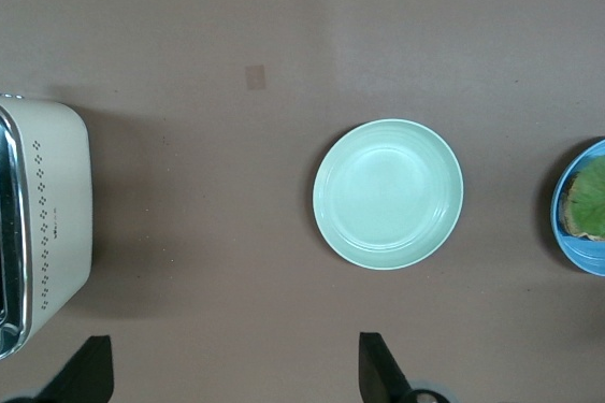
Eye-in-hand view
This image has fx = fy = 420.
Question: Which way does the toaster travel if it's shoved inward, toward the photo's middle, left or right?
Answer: Right

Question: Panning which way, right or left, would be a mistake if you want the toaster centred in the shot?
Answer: Right

